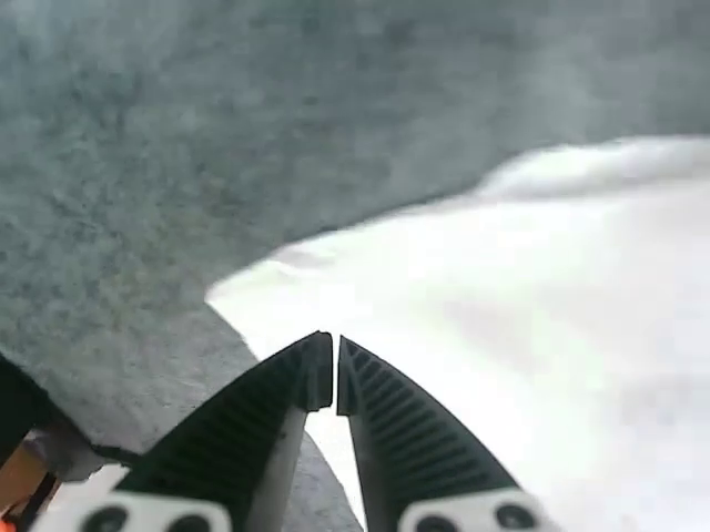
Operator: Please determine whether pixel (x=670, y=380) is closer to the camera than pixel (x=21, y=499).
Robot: Yes.
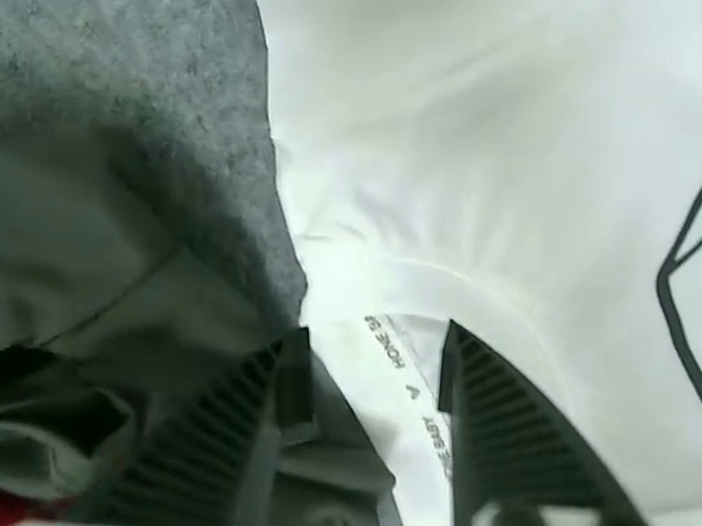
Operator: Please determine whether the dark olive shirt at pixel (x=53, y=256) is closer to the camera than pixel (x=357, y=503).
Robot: Yes.
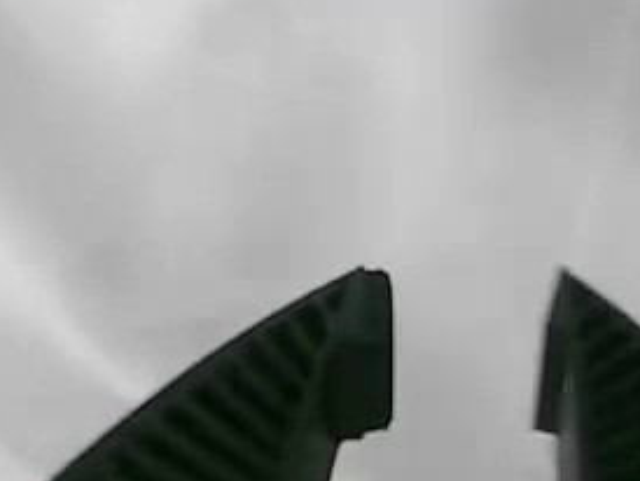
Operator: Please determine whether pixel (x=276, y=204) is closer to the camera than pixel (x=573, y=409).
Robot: No.
